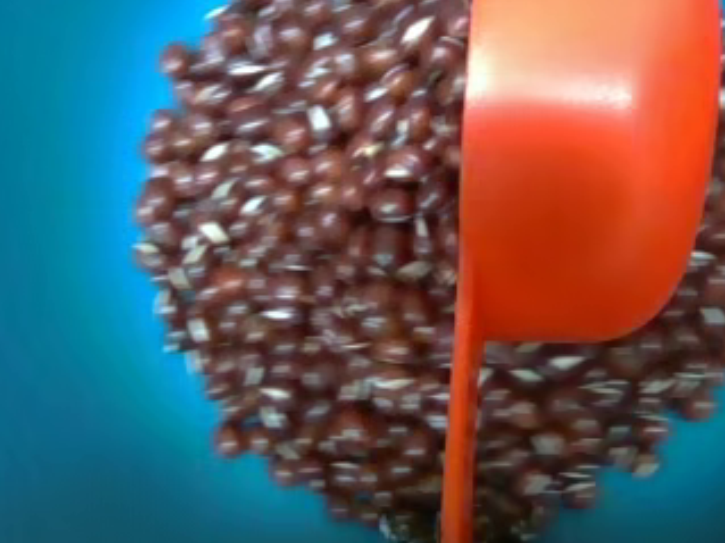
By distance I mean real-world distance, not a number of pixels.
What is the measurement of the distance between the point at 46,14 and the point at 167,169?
0.033m

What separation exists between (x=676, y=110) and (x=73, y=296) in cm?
11.1

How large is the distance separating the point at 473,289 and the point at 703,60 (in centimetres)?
4.0

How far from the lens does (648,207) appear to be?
84 millimetres

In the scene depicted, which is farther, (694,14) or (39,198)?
(39,198)

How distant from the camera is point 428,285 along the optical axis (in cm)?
13.6

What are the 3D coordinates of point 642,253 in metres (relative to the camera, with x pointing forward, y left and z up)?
(0.085, -0.034, 0.002)

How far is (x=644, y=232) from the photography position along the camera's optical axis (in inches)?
3.32

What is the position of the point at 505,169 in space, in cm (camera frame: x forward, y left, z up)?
(8.6, -1.7, 1.2)

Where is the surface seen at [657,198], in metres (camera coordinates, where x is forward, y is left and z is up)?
(0.084, -0.035, 0.009)

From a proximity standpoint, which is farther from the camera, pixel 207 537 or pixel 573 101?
pixel 207 537

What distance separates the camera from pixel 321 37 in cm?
14.3

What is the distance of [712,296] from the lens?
0.424 feet

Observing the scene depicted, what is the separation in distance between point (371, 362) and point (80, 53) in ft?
0.250

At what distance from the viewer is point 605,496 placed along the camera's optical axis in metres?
0.137

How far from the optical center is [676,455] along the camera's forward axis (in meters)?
0.134

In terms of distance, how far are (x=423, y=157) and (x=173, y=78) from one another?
5.5cm

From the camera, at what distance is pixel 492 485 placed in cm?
14.0

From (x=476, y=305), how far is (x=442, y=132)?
50 millimetres

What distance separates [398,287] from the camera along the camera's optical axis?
0.136 meters

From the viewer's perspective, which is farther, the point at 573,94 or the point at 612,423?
the point at 612,423
